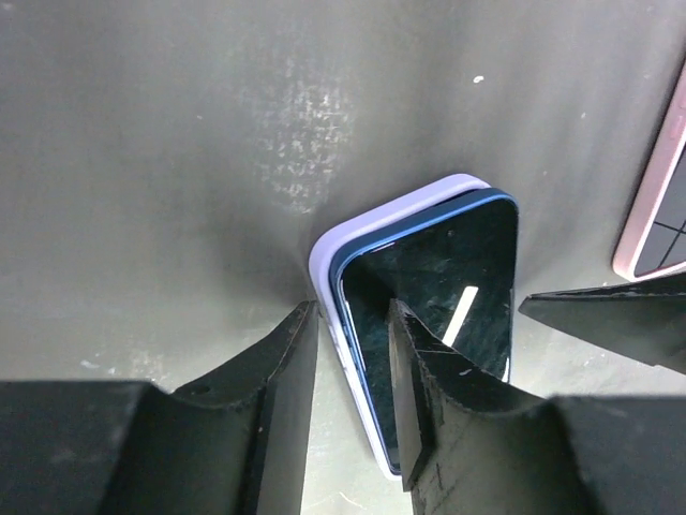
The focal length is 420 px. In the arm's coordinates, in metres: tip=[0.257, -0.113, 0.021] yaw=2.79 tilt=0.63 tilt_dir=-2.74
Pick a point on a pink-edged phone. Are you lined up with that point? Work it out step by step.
Pink-edged phone: at (654, 204)
Where the gripper would land if lowered straight down: (351, 312)
Error right in the image ≈ 0.173 m
Error up in the image ≈ 0.012 m
Image right, in the arm's axes = (cos(yaw), sin(yaw)) = (cos(2.79), sin(2.79)) = (-0.939, 0.344)
Image up, in the arm's axes = (-sin(yaw), cos(yaw)) = (-0.344, -0.939)
Move = error right × image right + error up × image up = 0.173 × (-0.939, 0.344) + 0.012 × (-0.344, -0.939) = (-0.167, 0.048) m
New position = tip + move = (0.257, -0.113) + (-0.167, 0.048) = (0.090, -0.065) m
Distance to move = √((-0.167)² + 0.048²) = 0.174 m
Lined up (within 0.02 m)? 0.174 ≥ 0.02, so no
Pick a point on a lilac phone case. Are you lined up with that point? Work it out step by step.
Lilac phone case: at (327, 252)
Where the gripper would land if lowered straight down: (351, 312)
Error right in the image ≈ -0.007 m
Error up in the image ≈ 0.025 m
Image right, in the arm's axes = (cos(yaw), sin(yaw)) = (cos(2.79), sin(2.79)) = (-0.939, 0.344)
Image up, in the arm's axes = (-sin(yaw), cos(yaw)) = (-0.344, -0.939)
Move = error right × image right + error up × image up = -0.007 × (-0.939, 0.344) + 0.025 × (-0.344, -0.939) = (-0.002, -0.026) m
New position = tip + move = (0.257, -0.113) + (-0.002, -0.026) = (0.255, -0.139) m
Distance to move = √((-0.002)² + (-0.026)²) = 0.026 m
Lined up (within 0.02 m)? 0.026 ≥ 0.02, so no
